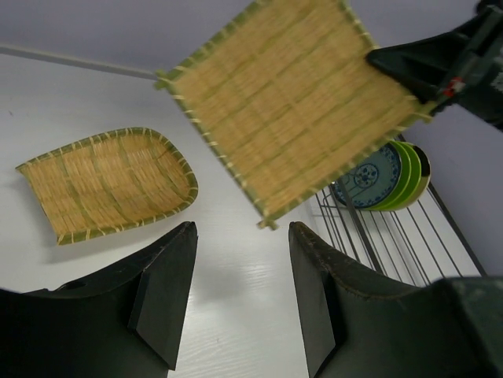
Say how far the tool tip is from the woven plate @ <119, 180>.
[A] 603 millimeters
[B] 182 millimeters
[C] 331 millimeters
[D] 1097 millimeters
C
